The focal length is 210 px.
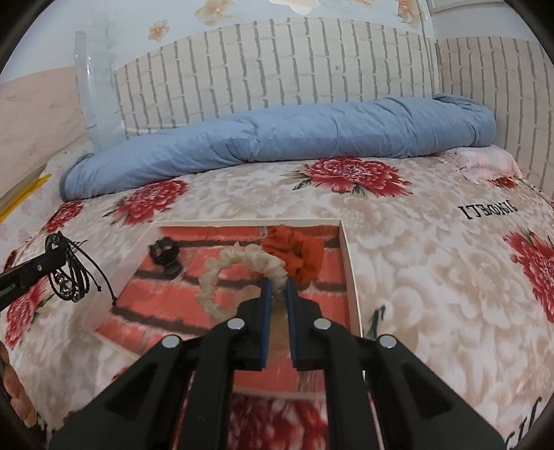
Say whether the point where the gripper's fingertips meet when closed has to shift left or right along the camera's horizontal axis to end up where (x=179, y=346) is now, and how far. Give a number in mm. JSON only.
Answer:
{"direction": "left", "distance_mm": 35}

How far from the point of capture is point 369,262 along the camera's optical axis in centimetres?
27.1

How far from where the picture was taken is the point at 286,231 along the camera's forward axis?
266 millimetres

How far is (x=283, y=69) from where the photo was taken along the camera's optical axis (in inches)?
31.60

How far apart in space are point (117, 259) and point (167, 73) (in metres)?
0.981

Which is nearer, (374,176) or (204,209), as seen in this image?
(204,209)

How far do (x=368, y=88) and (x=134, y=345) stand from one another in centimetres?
124.1

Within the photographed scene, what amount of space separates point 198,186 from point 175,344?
54.7cm

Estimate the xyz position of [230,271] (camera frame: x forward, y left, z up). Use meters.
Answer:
(0.283, 0.065, -0.061)

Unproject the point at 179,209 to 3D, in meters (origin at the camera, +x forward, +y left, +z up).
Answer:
(0.455, 0.225, 0.041)

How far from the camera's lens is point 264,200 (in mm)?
437

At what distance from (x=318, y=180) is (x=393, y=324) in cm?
38.1

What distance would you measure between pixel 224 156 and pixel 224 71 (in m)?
0.557

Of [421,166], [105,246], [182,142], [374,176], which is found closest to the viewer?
[105,246]

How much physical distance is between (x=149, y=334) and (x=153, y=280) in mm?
97

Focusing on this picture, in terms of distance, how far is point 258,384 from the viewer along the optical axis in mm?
159

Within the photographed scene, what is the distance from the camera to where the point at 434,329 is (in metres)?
0.168

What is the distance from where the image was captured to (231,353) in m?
0.062

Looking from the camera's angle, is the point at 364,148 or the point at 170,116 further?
the point at 170,116

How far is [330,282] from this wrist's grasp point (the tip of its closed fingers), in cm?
14.3

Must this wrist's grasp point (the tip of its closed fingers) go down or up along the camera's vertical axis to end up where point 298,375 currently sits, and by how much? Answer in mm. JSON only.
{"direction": "down", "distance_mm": 101}

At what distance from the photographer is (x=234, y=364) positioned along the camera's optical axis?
0.062 meters

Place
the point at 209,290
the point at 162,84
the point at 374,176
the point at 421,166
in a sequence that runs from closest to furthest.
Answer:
the point at 209,290, the point at 374,176, the point at 421,166, the point at 162,84

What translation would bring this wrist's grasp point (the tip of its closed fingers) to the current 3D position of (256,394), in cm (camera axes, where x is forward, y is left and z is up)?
(1.9, 2.0, -11.4)

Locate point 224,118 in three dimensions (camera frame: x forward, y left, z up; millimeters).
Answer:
(710, 199, 406)

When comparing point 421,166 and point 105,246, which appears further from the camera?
point 421,166

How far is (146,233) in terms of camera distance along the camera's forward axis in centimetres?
33.0
